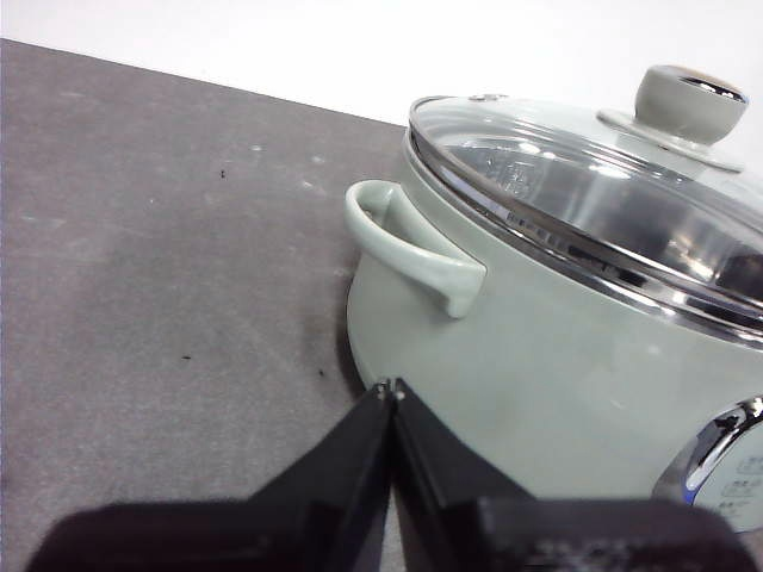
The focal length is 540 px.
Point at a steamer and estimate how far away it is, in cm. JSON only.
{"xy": [560, 359], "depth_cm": 20.1}
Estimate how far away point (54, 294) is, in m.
0.305
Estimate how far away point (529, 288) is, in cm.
19.8
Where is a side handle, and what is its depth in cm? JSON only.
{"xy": [411, 244], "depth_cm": 22.9}
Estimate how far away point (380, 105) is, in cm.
76.9
